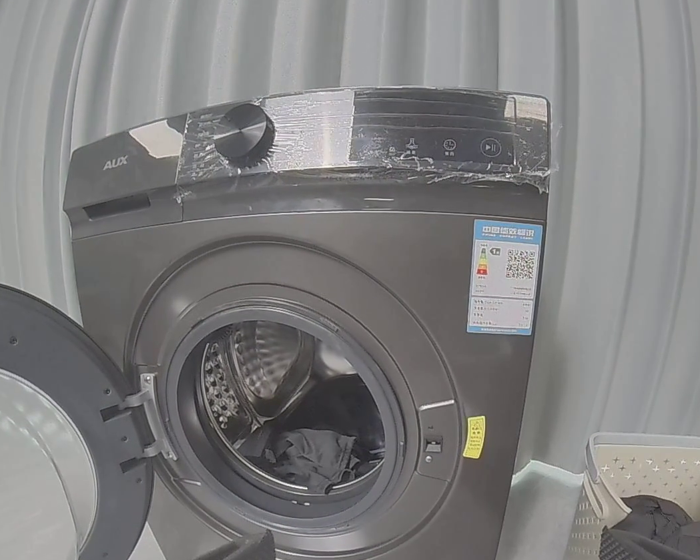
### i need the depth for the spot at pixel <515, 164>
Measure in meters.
0.296 m from the camera.

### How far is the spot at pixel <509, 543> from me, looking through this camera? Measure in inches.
The depth is 24.2 in.

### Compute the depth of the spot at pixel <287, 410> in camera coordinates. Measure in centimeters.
74.1 cm from the camera.

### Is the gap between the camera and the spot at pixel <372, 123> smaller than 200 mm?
No

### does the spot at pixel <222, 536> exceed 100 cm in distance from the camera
No

